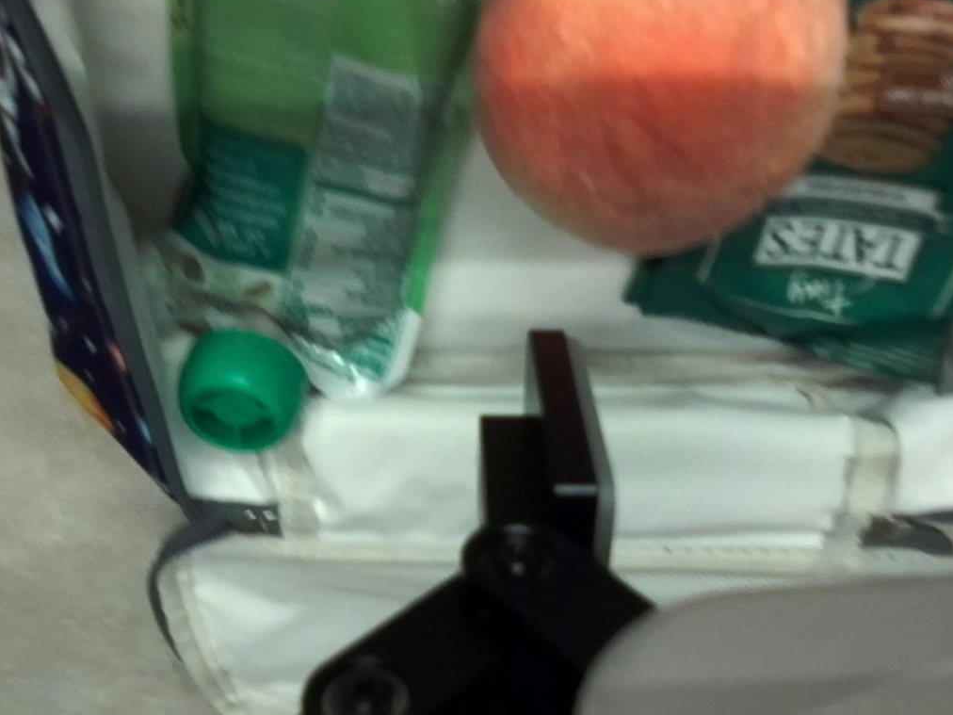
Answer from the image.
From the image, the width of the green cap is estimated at 0.032 metres.
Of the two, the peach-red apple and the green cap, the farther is the green cap.
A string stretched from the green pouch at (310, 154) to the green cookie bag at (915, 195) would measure 0.141 metres.
